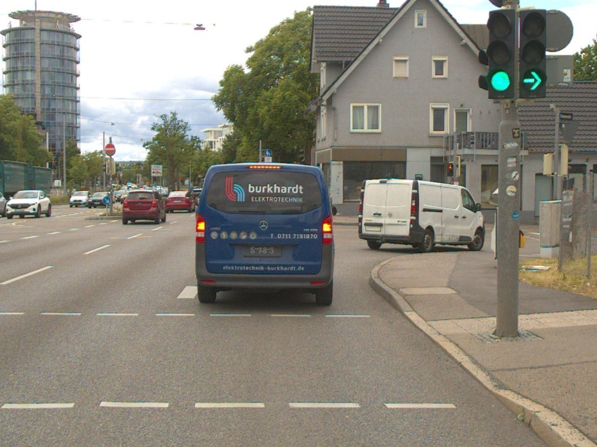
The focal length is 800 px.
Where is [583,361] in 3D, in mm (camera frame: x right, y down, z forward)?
(2524, 1164, 7155)

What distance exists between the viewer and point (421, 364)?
750 centimetres

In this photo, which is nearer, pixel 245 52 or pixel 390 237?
pixel 390 237

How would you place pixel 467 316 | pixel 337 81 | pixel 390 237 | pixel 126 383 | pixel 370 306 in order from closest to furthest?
pixel 126 383
pixel 467 316
pixel 370 306
pixel 390 237
pixel 337 81

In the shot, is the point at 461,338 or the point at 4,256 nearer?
the point at 461,338

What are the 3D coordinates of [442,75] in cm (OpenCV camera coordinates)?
(788, -775, 4380)

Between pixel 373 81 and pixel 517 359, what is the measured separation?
3717cm

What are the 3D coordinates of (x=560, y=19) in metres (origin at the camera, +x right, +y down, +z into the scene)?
(2.70, -2.01, 8.24)

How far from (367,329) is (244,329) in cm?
151

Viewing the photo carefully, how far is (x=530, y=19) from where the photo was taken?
800 cm

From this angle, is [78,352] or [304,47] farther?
[304,47]

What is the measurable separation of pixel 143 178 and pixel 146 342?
217ft

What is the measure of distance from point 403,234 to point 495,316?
12001 millimetres

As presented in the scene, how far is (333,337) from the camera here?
868 centimetres

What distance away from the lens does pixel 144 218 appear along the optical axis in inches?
1397

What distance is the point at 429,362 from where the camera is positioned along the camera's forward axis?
7491mm

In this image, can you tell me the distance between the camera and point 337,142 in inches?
1715

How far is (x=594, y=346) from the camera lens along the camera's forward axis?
7.66 metres

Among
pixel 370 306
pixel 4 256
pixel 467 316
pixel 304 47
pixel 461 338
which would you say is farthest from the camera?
pixel 304 47

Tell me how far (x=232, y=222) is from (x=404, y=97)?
35.0 m

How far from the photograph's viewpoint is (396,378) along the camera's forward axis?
22.2ft

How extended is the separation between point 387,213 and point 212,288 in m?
12.7

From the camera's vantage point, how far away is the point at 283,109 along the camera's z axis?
189 ft
